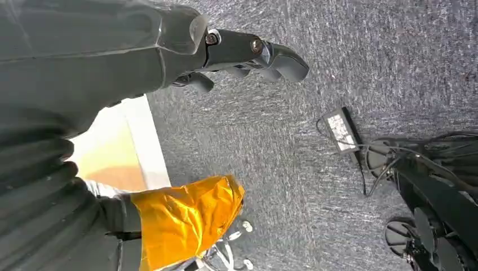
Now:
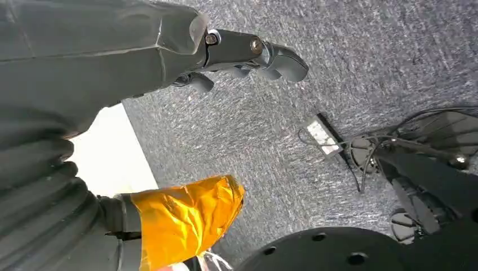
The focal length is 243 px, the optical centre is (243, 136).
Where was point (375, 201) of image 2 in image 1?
[376, 204]
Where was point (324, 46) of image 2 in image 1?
[370, 35]
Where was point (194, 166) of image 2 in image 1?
[199, 127]
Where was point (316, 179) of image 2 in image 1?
[322, 169]
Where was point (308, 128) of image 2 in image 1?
[329, 120]
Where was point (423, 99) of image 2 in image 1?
[461, 120]
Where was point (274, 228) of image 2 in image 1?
[268, 204]
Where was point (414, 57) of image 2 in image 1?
[469, 73]
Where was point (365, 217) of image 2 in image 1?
[361, 216]
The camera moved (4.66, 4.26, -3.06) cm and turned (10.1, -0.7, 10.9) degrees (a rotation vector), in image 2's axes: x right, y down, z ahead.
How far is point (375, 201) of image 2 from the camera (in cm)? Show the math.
Same point in image 1: (376, 204)
Lens distortion: small
Without the rotation = (376, 204) rotated by (-10.1, 0.7, -10.9) degrees = (403, 224)
Disparity in x = 403 - 375 = 28 px
Pixels from centre = 403 - 243 = 160 px
Depth = (focal length · move right - pixels from centre · move ahead) / disparity = (243 · 4.66 - 160 · (-3.06)) / 28 = (1132.38 - (-489.6)) / 28 = 1621.98 / 28 = 57.9 cm
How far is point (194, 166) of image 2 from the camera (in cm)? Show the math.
Same point in image 1: (199, 127)
Lens distortion: small
Without the rotation = (199, 127) rotated by (-10.1, 0.7, -10.9) degrees = (205, 178)
Disparity in y = 178 - 166 = 12 px
Pixels from centre = 178 - 136 = 42 px
Depth = (focal length · move down - pixels from centre · move ahead) / disparity = (243 · 4.26 - 42 · (-3.06)) / 12 = (1035.18 - (-128.52)) / 12 = 1163.7 / 12 = 97.0 cm
